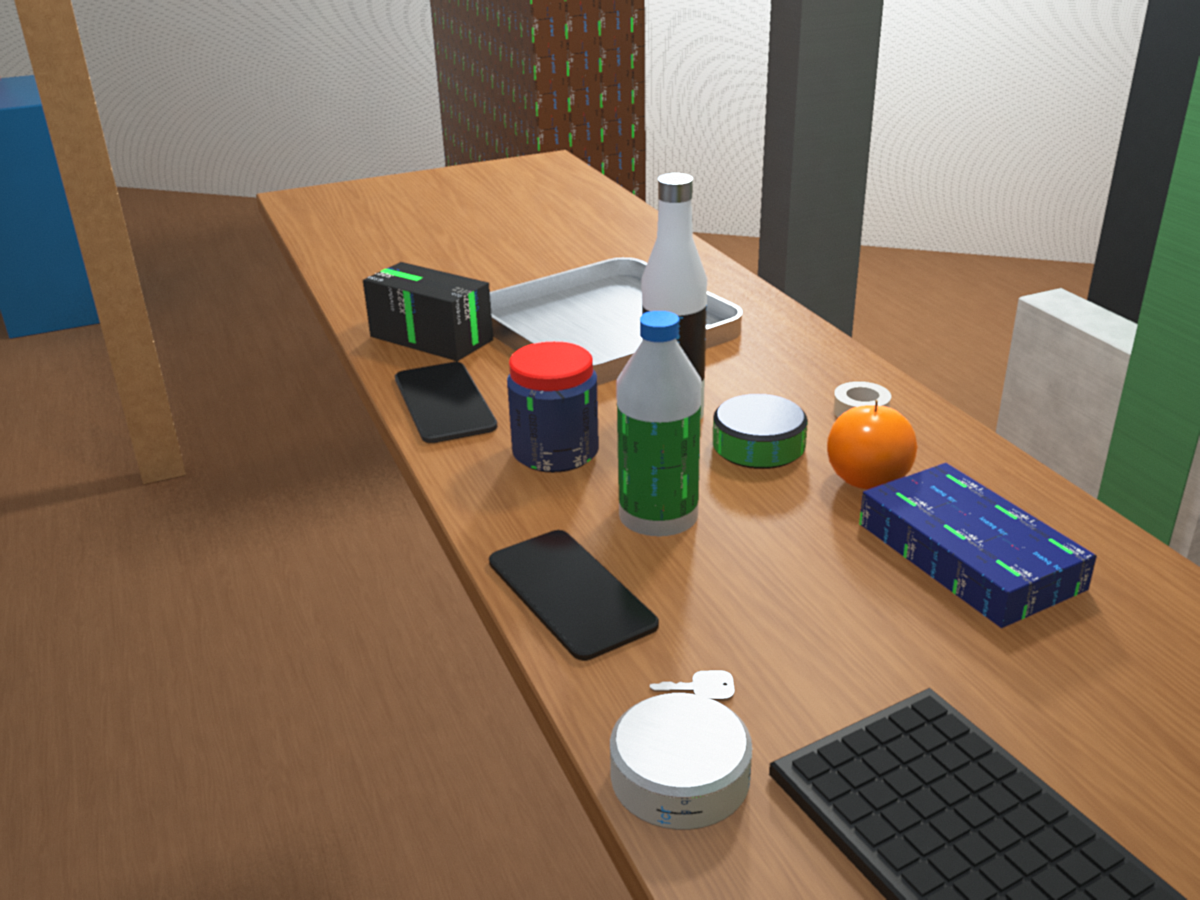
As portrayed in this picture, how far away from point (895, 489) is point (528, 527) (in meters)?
0.300

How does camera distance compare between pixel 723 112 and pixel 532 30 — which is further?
pixel 723 112

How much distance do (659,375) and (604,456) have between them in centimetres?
19.0

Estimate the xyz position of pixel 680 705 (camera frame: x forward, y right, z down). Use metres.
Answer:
(0.704, 0.050, 0.158)

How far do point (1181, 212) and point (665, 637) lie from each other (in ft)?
5.246

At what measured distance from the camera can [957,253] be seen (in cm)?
373.8

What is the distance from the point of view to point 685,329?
40.62 inches

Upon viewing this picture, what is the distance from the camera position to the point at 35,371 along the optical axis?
313.4 centimetres

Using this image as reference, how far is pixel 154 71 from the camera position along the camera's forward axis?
4.304 metres

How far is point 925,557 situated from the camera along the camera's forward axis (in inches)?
34.16

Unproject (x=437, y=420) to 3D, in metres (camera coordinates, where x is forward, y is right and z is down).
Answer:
(1.087, -0.155, -0.028)

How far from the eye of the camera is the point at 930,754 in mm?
692

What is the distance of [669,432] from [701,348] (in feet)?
0.652

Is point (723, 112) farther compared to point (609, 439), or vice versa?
point (723, 112)

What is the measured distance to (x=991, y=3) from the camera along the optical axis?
11.013 feet

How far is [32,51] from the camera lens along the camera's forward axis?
212.1cm

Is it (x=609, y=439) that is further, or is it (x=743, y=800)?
(x=609, y=439)
